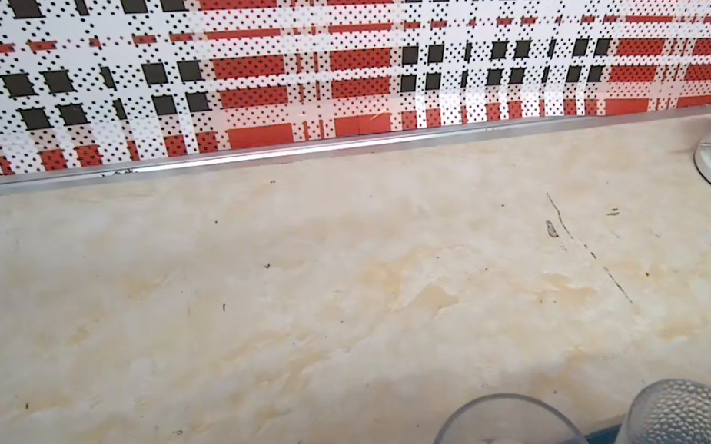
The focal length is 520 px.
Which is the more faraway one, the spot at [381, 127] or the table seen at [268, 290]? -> the spot at [381, 127]
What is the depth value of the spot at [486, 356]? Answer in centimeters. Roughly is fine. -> approx. 39 centimetres
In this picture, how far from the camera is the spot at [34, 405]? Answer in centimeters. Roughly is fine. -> approx. 39 centimetres
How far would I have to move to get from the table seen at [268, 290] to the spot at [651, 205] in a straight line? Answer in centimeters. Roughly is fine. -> approx. 39 centimetres
